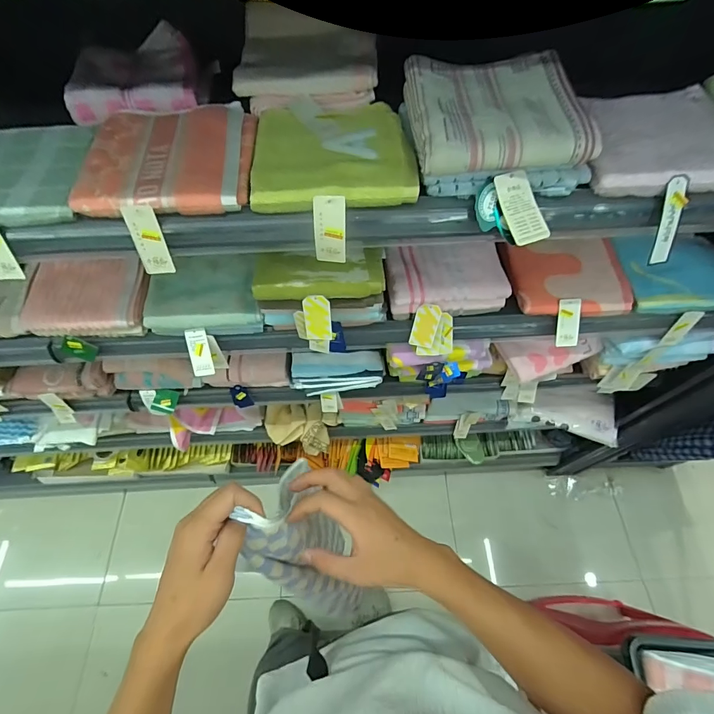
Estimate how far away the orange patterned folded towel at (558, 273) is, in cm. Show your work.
Endpoints: (509, 282), (626, 276)
Real size ~ 20.0 cm
Apparent size = sqrt((626 - 509)**2 + (282 - 276)**2) = 117 px
Focal length ~ 380 px
Distance from the camera = focal length * real size / apparent size = 380 * 20.0 / 117 = 65.0 cm
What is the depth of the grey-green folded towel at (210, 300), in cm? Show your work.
Endpoints: (142, 318), (263, 319)
Real size ~ 20.4 cm
Apparent size = sqrt((263 - 142)**2 + (319 - 318)**2) = 121 px
Distance from the camera = focal length * real size / apparent size = 380 * 20.4 / 121 = 64.1 cm
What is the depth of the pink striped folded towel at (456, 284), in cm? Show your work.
Endpoints: (386, 285), (507, 277)
Real size ~ 20.0 cm
Apparent size = sqrt((507 - 386)**2 + (285 - 277)**2) = 121 px
Distance from the camera = focal length * real size / apparent size = 380 * 20.0 / 121 = 62.8 cm
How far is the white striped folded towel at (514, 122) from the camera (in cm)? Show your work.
Endpoints: (409, 128), (594, 121)
Real size ~ 20.7 cm
Apparent size = sqrt((594 - 409)**2 + (128 - 121)**2) = 185 px
Distance from the camera = focal length * real size / apparent size = 380 * 20.7 / 185 = 42.5 cm
